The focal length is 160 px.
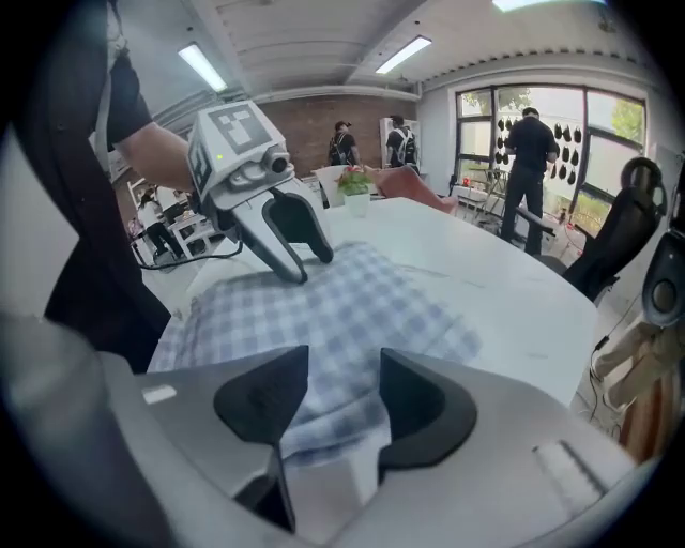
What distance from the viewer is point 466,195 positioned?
2786 millimetres

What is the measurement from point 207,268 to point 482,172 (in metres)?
4.212

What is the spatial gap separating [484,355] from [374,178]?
1.393 meters

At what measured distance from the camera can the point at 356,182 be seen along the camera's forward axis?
0.402 m

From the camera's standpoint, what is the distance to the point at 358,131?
119.43 inches

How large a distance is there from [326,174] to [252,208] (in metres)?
1.285

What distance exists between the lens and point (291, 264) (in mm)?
155

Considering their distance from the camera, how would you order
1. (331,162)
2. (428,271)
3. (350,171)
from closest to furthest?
(428,271)
(350,171)
(331,162)

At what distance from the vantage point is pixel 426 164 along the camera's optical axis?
3.488m

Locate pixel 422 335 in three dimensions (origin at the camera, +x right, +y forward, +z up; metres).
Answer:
(0.074, 0.143, -0.065)

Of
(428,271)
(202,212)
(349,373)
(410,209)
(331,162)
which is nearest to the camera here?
(349,373)

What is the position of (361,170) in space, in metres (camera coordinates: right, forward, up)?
(0.040, 0.405, 0.273)

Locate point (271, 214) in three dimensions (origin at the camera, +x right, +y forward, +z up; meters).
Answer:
(-0.102, 0.201, 0.074)

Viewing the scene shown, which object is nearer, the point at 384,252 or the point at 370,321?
the point at 370,321

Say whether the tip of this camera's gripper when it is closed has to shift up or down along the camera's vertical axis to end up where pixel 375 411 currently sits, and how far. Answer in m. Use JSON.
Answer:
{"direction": "down", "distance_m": 0.054}

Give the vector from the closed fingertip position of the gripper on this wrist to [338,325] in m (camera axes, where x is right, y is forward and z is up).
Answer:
(-0.001, 0.054, -0.005)

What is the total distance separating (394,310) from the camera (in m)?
0.170

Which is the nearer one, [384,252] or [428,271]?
[428,271]

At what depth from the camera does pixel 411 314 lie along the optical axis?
0.539 feet

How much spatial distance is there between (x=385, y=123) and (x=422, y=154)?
1.287m

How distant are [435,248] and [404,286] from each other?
139 mm

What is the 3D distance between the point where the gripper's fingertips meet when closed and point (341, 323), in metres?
0.057

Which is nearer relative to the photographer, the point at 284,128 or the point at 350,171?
the point at 350,171

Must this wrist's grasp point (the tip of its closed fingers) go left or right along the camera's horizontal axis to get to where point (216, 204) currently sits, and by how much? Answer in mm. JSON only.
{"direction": "left", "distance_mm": 115}

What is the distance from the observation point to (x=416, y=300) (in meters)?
0.179

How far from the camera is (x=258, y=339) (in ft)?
0.482
